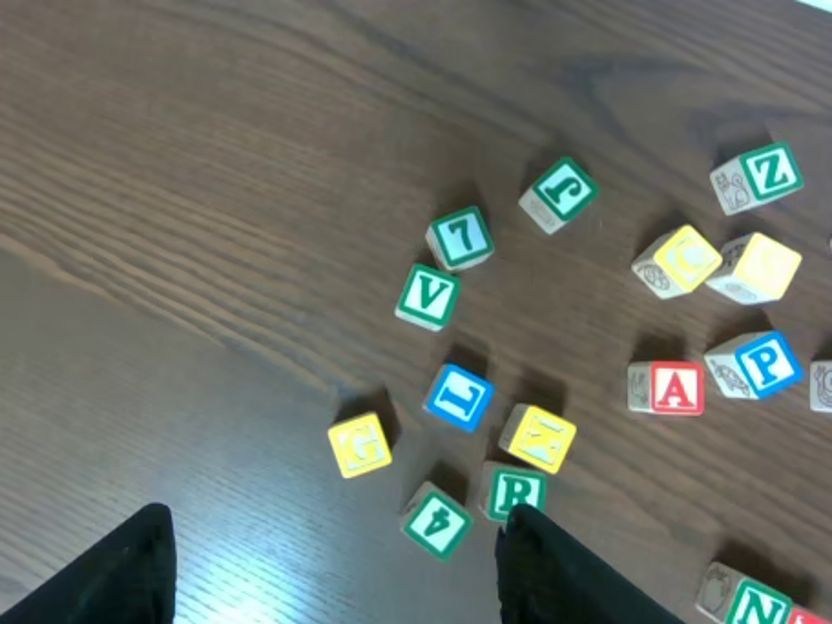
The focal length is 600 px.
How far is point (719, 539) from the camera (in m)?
0.355
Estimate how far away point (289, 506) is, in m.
0.371
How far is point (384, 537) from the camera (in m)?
0.367
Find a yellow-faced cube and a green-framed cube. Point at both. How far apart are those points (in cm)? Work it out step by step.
Yellow-faced cube: at (360, 447), depth ≈ 34.2 cm
Green-framed cube: at (458, 238), depth ≈ 35.0 cm
Gap across the image ≈ 13.5 cm
Depth gap = 35.0 - 34.2 = 0.8 cm
Distance = sqrt(gap across the image^2 + depth gap^2) = sqrt(13.5^2 + 0.8^2) = 13.5 cm
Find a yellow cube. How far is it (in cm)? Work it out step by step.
Position in the image: (754, 276)
Edges: (738, 302), (769, 240)
Apparent span = sqrt((769 - 738)^2 + (302 - 240)^2) = 69 px
True span ≈ 3.9 cm
Depth = focal length * true span / apparent span = 600 * 3.9 / 69 = 33.9 cm
